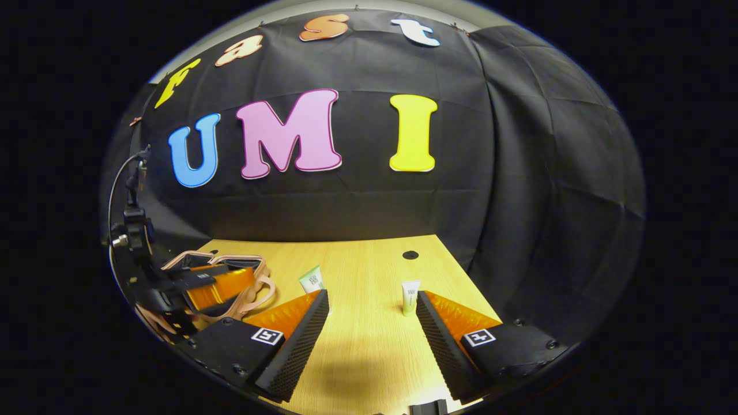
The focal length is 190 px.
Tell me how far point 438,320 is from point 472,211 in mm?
721

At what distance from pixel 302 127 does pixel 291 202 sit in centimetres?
28.7

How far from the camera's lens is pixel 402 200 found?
25.15 inches

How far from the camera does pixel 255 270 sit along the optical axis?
16.56 inches

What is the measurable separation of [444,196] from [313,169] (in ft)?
1.570

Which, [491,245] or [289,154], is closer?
[289,154]

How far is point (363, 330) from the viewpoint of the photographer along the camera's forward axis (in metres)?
0.313

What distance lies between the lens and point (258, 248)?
2.164 ft

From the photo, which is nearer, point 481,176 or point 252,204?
point 252,204

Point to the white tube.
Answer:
(410, 297)

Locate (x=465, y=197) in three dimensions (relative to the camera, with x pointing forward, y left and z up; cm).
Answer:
(66.6, -38.3, 6.6)

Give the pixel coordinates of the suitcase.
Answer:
(253, 288)

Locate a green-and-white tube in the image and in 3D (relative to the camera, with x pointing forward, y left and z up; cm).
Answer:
(312,280), at (32.2, 11.0, -14.8)

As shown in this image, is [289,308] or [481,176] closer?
[289,308]

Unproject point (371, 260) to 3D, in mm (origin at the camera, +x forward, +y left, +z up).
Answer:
(583, -7, -176)

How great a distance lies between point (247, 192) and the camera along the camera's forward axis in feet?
1.809

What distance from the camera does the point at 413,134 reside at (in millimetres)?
553

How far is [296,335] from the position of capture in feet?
0.240

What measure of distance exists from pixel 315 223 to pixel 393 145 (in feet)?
1.349

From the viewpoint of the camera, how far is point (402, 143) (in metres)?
0.559
